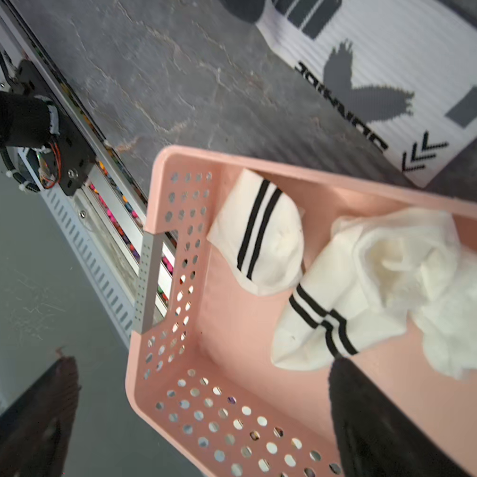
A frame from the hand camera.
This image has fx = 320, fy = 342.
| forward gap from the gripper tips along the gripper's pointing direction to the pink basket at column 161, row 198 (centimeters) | 15.0 |
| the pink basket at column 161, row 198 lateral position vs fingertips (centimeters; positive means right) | -3.0 |
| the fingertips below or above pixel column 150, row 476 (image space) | above |
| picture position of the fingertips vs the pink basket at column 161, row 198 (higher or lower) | lower |
